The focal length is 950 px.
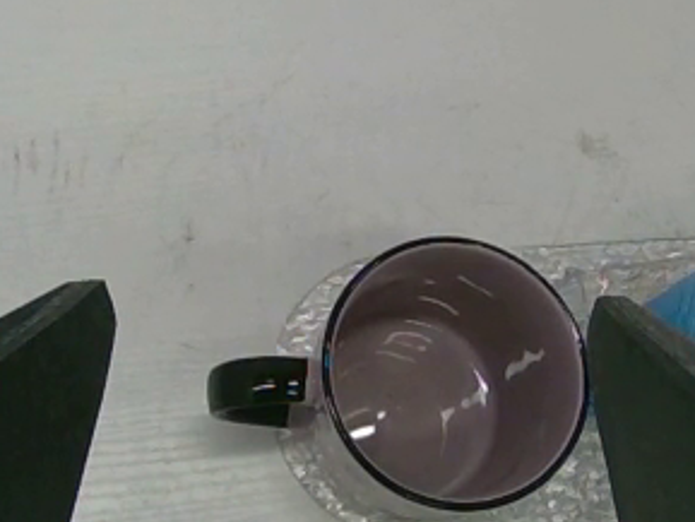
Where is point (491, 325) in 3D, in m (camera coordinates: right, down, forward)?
(0.054, 0.024, 0.356)

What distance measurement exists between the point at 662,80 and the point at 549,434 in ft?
0.734

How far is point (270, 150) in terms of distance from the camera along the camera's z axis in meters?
0.415

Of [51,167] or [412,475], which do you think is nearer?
[412,475]

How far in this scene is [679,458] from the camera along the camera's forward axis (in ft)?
0.342

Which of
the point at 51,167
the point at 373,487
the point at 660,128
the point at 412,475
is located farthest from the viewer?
the point at 660,128

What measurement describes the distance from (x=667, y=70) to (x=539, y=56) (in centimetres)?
6.7

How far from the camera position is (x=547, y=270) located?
41.8 cm

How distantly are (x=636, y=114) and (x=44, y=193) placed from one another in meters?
0.275

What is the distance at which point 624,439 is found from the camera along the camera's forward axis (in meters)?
0.127

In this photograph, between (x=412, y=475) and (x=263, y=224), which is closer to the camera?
(x=412, y=475)

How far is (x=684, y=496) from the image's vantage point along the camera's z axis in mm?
103

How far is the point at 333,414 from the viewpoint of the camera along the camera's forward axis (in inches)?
11.58

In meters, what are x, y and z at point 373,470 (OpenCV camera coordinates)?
(0.008, 0.063, 0.291)

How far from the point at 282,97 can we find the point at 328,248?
0.242 ft

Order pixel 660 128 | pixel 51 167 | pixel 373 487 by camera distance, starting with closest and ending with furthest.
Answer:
pixel 373 487 → pixel 51 167 → pixel 660 128

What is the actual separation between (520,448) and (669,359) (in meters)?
0.233

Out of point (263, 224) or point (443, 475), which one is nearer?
point (443, 475)

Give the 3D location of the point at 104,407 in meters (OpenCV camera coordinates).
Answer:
(-0.093, 0.056, 0.372)

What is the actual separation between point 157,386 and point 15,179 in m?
0.105

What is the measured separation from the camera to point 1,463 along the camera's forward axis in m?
0.111

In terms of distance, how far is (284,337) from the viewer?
390 mm

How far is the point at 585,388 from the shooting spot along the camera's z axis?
1.015 feet
